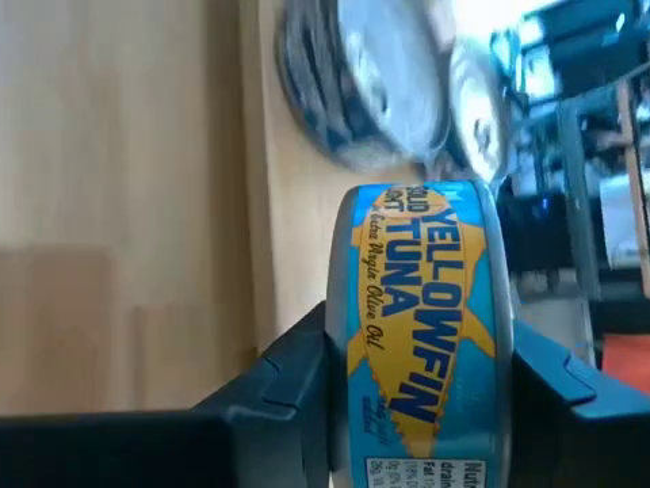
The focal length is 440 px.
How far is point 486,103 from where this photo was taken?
0.254m

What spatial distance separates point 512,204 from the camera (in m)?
2.585

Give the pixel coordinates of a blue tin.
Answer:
(424, 339)

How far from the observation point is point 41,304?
0.474 feet

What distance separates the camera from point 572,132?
2678 mm

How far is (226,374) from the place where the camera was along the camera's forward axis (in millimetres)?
192

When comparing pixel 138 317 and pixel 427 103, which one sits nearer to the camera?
pixel 138 317

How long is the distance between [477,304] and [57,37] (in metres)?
0.164

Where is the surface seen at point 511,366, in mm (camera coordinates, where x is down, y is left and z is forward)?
(21, -32, 73)

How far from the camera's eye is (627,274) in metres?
2.366

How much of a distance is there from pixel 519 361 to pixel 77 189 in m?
0.148

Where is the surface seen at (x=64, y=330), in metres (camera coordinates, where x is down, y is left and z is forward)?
(0.027, 0.083, 0.148)

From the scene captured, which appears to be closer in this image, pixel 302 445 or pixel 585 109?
pixel 302 445

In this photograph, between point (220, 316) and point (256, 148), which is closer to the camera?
point (256, 148)

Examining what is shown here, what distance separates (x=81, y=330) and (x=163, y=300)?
29 millimetres

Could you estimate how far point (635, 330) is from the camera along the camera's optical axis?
3.424 metres

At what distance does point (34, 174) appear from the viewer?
0.148 metres

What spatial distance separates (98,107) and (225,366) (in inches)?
4.36
